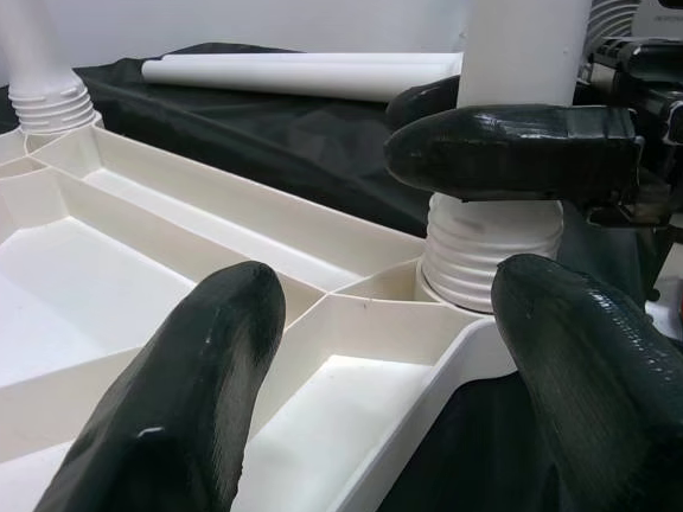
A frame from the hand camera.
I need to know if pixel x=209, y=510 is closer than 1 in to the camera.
nope
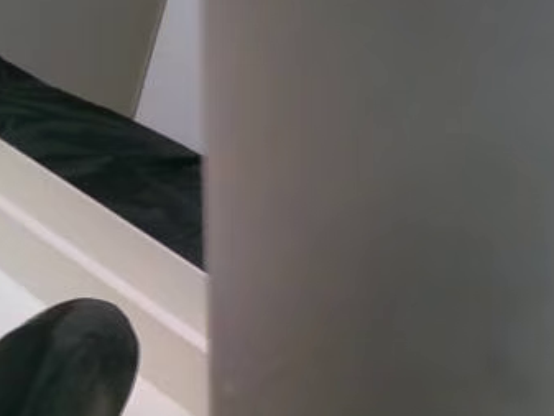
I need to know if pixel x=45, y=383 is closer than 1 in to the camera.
nope
